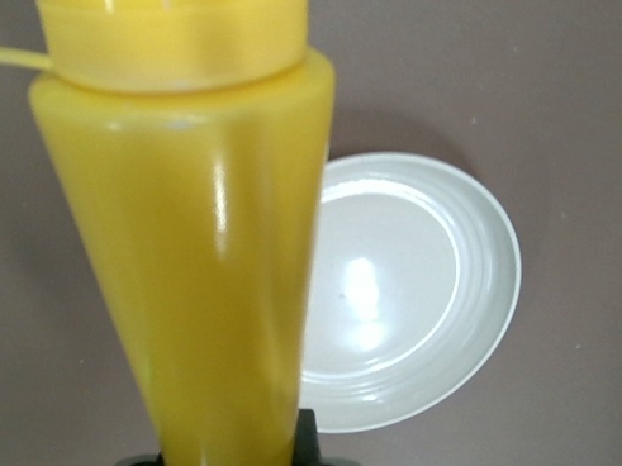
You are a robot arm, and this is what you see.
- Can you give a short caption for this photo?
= Yellow squeeze bottle above a pale plate
- What's the length of the vector from the yellow squeeze bottle at (191, 271) to the beige-white plate at (418, 296) (mm)? Leave out the unit.
= 269
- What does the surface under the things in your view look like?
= A plain brownish-grey surface
- Point (131, 103) is how far from the camera (mm)? Leave out the unit.
= 70
- Which of these is closer to the viewer: the beige-white plate at (418, 296) or point (162, 29)?
= point (162, 29)
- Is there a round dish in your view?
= Yes, there is a round, pale plate.
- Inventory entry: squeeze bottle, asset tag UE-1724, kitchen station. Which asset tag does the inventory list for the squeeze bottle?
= UE-1724
